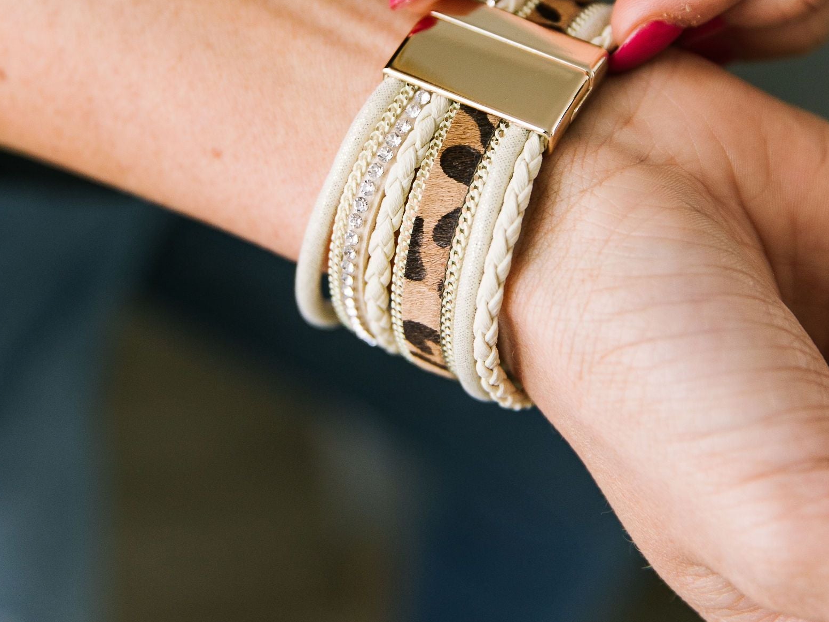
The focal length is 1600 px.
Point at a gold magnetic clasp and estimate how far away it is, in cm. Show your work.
Location: (500, 63)
Edges: (401, 40), (592, 88)
Apparent size = √((592 - 401)² + (88 - 40)²) = 197 px
Physical size ≈ 3.2 cm
Distance from the camera = focal length · physical size / apparent size = 1600 · 3.2 / 197 = 26.0 cm
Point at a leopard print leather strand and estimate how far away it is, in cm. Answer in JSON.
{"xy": [450, 202], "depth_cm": 24.8}
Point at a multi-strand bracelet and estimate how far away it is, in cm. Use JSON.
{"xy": [452, 175], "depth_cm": 24.9}
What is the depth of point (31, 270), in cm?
37.4
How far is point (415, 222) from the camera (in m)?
0.249
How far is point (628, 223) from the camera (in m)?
0.248
